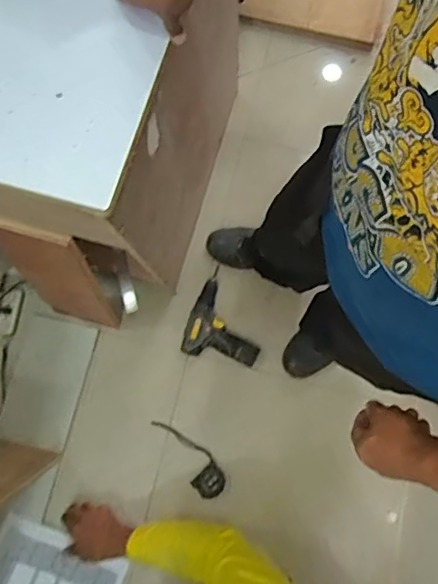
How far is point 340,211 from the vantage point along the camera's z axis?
0.413 metres

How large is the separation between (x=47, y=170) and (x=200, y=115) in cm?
45.6

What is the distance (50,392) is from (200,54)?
2.979 ft

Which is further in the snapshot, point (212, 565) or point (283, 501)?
point (283, 501)

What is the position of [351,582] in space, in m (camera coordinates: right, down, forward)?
(0.298, 0.616, 1.309)

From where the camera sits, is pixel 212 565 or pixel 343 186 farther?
pixel 212 565

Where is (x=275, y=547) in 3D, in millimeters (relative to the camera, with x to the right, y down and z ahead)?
(135, 561, 1357)

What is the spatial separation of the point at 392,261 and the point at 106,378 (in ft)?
3.792

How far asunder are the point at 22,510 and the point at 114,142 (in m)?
1.022

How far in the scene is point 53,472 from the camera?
1394 mm

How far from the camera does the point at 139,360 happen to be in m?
1.417

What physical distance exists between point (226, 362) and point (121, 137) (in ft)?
2.750

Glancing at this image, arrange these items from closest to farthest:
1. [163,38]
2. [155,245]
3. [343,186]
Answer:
1. [343,186]
2. [163,38]
3. [155,245]

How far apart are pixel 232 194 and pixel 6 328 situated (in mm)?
669

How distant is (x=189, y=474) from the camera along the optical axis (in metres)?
1.386

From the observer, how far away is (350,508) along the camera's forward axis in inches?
54.69

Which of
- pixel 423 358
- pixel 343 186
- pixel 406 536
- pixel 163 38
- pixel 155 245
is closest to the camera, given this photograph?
pixel 343 186

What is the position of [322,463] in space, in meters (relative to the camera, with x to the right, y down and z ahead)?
(0.259, 0.402, 1.414)

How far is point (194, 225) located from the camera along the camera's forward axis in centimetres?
142.5

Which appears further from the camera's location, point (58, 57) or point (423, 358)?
point (58, 57)

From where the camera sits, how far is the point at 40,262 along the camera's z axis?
999 mm

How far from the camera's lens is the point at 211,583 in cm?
100.7

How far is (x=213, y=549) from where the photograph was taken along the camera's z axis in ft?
3.463
